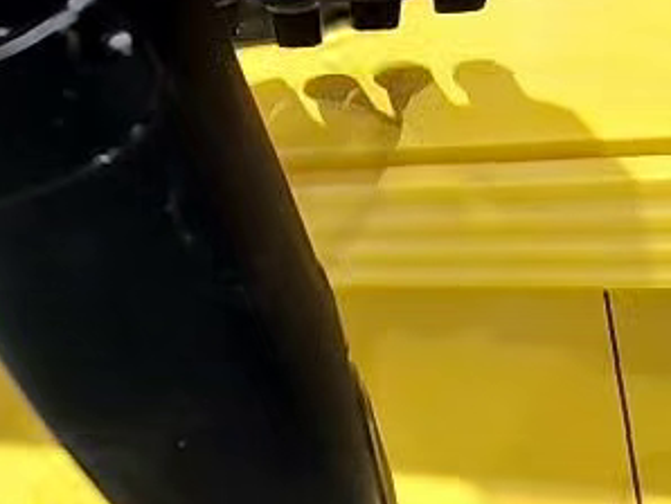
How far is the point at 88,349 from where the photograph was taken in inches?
2.43

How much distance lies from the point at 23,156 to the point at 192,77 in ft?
0.049

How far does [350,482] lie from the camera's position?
0.085m

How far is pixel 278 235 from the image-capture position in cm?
6.8

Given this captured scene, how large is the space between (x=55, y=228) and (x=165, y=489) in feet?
0.117

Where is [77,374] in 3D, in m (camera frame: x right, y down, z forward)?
(-0.024, 0.011, 0.063)

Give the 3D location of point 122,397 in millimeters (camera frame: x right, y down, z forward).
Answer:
(-21, 14, 66)

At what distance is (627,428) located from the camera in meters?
0.526

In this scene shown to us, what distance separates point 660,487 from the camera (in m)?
0.500

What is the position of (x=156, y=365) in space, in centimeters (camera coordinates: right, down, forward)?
(-1.7, 1.1, 6.5)

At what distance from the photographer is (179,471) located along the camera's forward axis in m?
0.074

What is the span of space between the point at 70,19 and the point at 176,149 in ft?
0.042

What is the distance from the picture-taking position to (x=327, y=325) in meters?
0.078

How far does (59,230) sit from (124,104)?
0.012 meters

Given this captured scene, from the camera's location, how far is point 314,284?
0.248 feet

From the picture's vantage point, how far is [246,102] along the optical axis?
66mm

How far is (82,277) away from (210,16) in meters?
0.028
